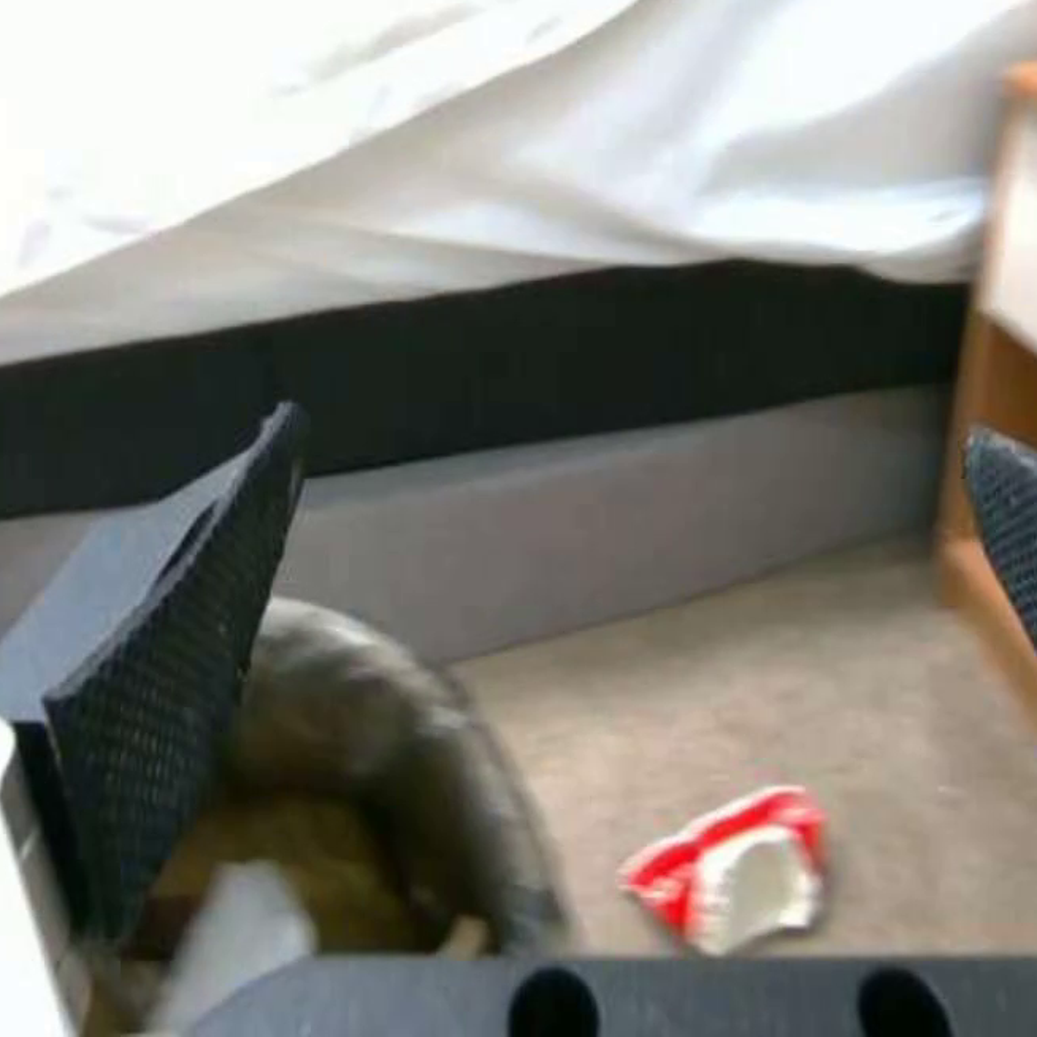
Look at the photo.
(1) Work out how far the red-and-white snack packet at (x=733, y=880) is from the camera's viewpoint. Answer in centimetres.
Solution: 60.5
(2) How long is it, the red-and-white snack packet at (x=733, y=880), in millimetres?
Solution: 143
